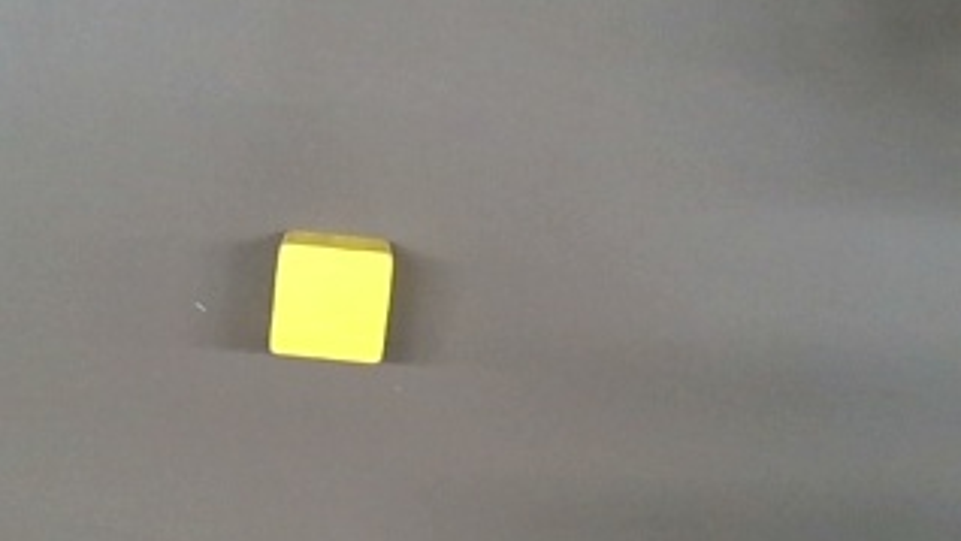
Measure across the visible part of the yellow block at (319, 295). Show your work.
True size: about 5.3 cm
Edges: (271, 291), (395, 303)
Size in the image = sqrt((395 - 271)^2 + (303 - 291)^2) = 125 px
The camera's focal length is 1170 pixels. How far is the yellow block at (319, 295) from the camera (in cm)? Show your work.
Distance from the camera = focal length * true size / size in the image = 1170 * 5.3 / 125 = 49.6 cm
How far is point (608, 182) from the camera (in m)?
0.547
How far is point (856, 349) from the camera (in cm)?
55.8
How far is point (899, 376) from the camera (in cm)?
56.0
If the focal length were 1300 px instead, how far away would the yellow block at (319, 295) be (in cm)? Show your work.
Distance from the camera = focal length * true size / size in the image = 1300 * 5.3 / 125 = 55.1 cm
